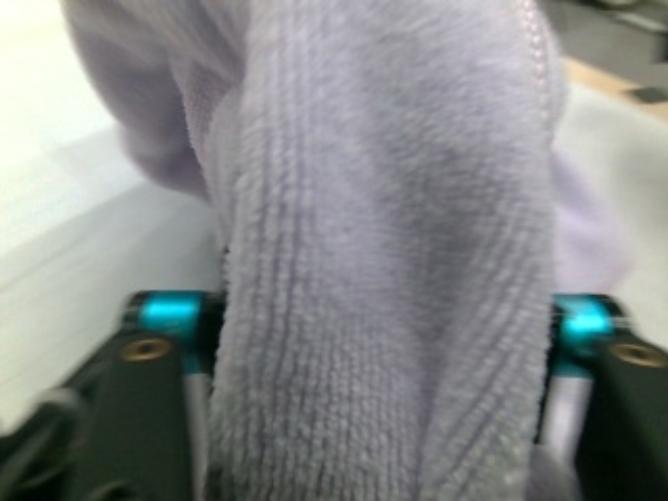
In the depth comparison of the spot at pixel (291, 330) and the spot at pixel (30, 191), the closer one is the spot at pixel (291, 330).
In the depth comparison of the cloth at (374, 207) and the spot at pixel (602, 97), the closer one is the cloth at (374, 207).
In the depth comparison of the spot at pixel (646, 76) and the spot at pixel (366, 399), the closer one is the spot at pixel (366, 399).
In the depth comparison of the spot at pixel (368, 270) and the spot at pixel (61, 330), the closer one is the spot at pixel (368, 270).
